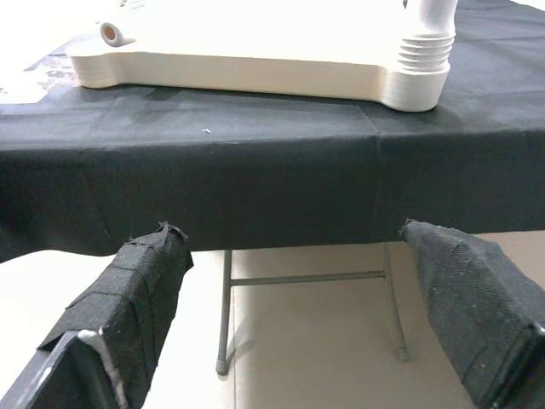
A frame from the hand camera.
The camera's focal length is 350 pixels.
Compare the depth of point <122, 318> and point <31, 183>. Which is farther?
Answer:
point <31, 183>
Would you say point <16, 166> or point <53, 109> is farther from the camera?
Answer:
point <53, 109>
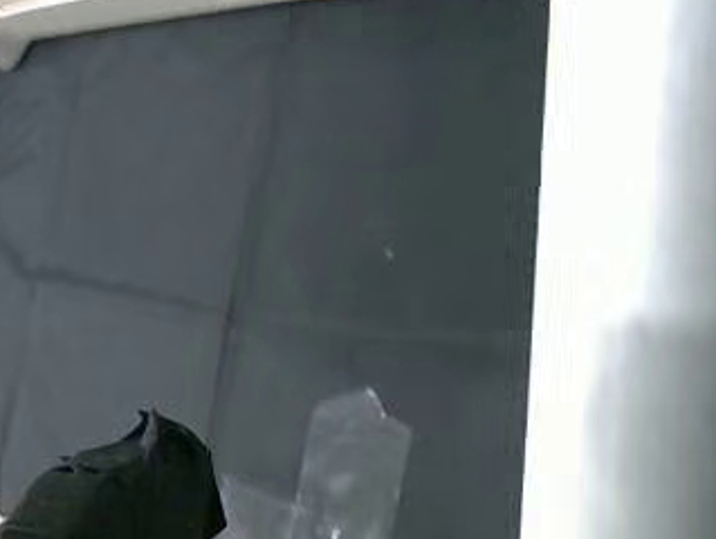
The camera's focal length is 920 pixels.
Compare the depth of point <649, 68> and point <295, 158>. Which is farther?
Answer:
point <295, 158>
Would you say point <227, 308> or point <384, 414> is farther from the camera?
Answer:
point <227, 308>
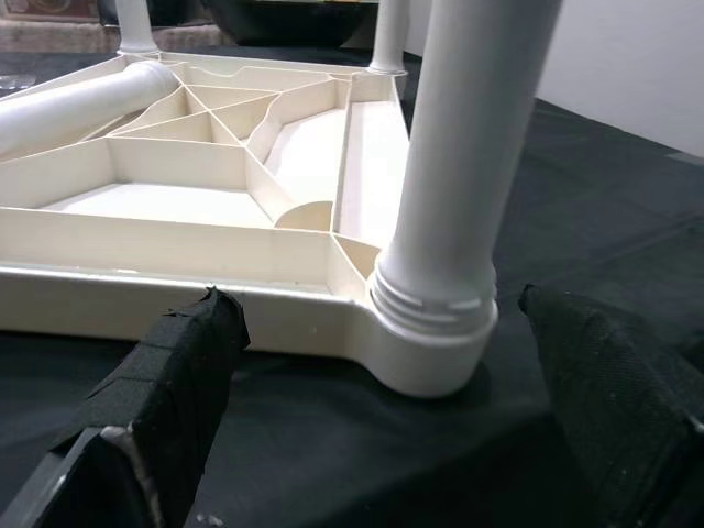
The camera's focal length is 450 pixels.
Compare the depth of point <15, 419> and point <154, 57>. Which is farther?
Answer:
point <154, 57>
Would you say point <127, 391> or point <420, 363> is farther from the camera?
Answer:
point <420, 363>
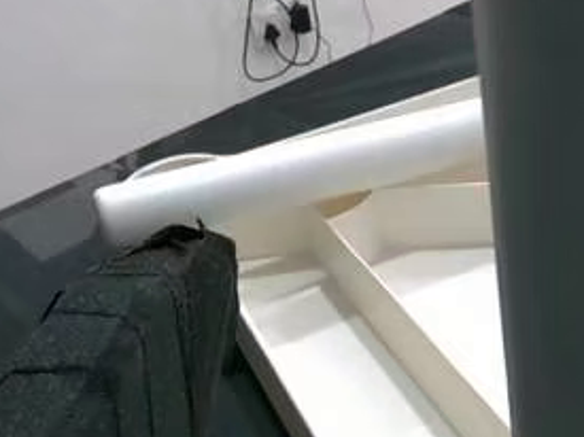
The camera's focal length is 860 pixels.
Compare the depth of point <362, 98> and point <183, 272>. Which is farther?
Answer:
point <362, 98>
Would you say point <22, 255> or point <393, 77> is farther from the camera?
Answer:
point <393, 77>
